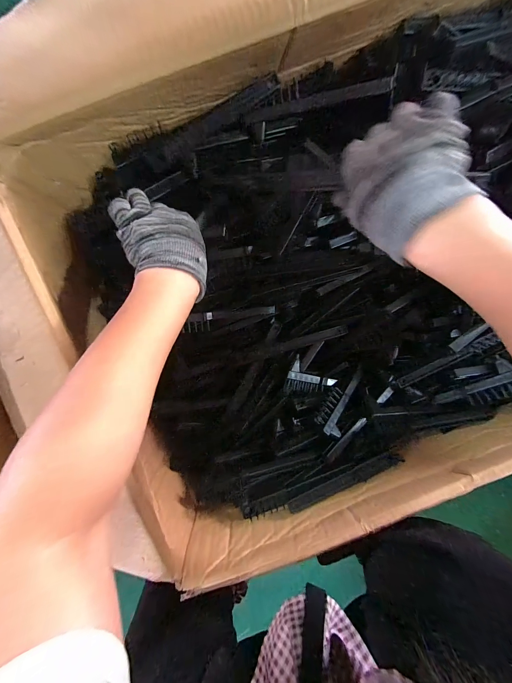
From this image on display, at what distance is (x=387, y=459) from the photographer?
397 mm

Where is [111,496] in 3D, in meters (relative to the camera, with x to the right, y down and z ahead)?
(-0.102, 0.109, 0.191)

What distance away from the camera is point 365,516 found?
1.039ft

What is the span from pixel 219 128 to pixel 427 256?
1.006ft

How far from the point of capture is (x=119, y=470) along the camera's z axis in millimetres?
199

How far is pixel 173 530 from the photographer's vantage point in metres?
0.349

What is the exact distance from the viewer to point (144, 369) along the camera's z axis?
8.67 inches

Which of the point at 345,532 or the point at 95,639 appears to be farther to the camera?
the point at 345,532

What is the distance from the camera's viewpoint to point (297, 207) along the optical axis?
15.33 inches

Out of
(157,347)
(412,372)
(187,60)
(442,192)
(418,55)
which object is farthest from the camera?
(412,372)

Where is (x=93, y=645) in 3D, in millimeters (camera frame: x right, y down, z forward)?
(-88, 164, 147)

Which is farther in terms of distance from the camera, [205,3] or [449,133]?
[205,3]

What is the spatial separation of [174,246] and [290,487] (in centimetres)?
35.7

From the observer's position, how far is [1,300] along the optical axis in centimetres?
30.6

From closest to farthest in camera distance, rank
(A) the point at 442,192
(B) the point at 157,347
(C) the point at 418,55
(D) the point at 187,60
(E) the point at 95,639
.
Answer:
(E) the point at 95,639, (A) the point at 442,192, (B) the point at 157,347, (D) the point at 187,60, (C) the point at 418,55

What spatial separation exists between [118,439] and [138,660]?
0.258m

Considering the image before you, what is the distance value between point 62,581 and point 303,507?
0.307 metres

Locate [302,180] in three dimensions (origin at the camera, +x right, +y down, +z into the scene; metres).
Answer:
(0.063, -0.220, 0.371)

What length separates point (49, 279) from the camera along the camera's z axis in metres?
0.316

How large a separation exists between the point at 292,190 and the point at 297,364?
0.257m

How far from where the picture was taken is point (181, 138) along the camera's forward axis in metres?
0.338

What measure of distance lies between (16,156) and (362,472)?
55.7cm

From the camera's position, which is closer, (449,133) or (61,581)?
(61,581)
